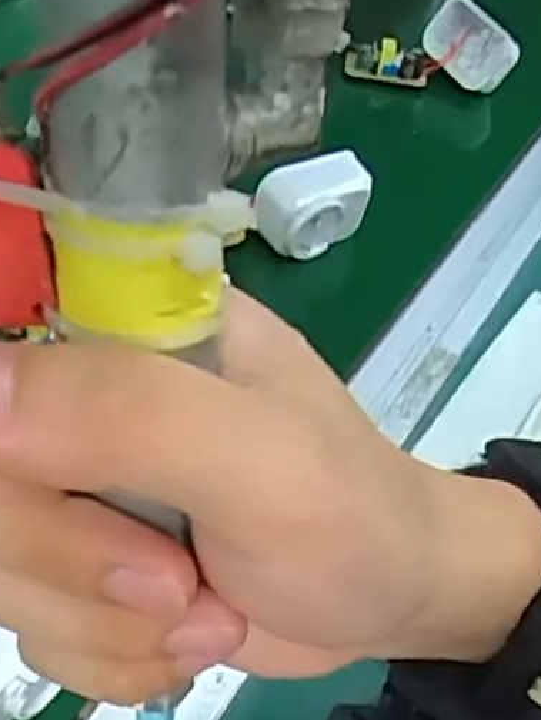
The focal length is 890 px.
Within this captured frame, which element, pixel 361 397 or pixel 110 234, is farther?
pixel 361 397

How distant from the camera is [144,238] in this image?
12.5 centimetres

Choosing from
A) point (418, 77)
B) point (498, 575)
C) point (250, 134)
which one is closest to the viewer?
point (250, 134)

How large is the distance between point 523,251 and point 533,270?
0.014 metres

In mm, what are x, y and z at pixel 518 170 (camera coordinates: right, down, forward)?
(165, -125, 606)

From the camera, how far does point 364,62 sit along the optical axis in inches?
27.86

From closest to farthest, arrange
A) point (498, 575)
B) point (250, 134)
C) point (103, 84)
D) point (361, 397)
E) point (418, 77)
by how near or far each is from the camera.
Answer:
point (103, 84) < point (250, 134) < point (498, 575) < point (361, 397) < point (418, 77)

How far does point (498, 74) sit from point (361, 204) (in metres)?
0.214

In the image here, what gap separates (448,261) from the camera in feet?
1.776

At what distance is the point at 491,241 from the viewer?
0.560 metres

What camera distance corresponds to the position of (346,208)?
20.39 inches

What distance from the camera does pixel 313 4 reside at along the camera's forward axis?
0.131 m

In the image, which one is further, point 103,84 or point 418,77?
point 418,77

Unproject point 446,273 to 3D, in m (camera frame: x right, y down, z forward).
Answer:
(0.104, -0.051, 0.534)

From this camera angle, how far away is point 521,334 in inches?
18.99

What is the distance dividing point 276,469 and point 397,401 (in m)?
0.326

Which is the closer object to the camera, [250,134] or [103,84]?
[103,84]

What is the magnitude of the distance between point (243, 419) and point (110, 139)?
0.143 feet

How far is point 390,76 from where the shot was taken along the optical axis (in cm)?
69.0

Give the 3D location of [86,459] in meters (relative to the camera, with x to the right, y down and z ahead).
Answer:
(-0.026, 0.014, 0.123)

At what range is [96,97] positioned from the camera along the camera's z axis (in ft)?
0.382

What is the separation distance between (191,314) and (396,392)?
1.085 ft
